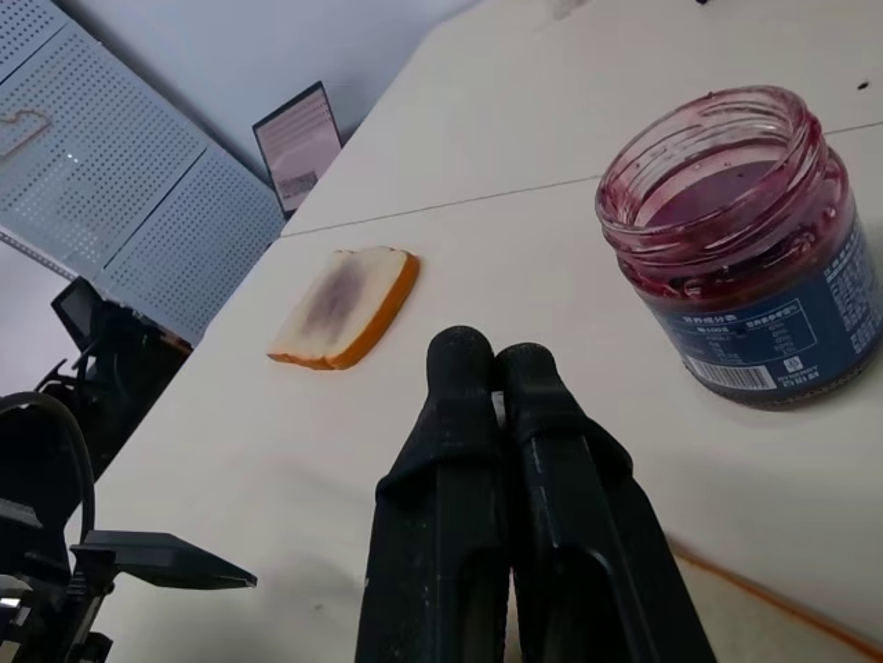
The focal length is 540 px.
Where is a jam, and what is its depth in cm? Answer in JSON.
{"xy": [731, 224], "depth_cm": 12.6}
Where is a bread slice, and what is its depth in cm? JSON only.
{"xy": [348, 310], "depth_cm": 39.2}
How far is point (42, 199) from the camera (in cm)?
128.4
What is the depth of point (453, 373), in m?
0.088
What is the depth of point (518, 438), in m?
0.073
